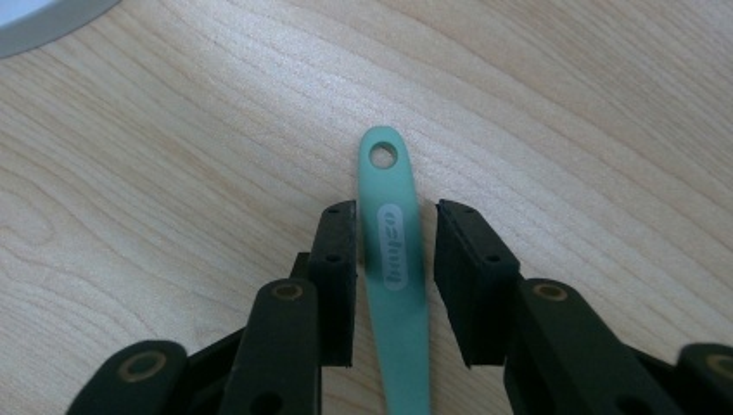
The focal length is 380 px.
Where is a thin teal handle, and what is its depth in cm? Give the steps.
Position in the image: (388, 201)
Opposite edges: (367, 273), (422, 268)
Size in the image = √((422 − 367)² + (273 − 268)²) = 55 px
True size ≈ 1.4 cm
Distance from the camera = focal length × true size ÷ size in the image = 380 × 1.4 ÷ 55 = 9.7 cm
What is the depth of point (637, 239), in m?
0.114
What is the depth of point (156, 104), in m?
0.112
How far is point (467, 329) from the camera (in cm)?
7.7
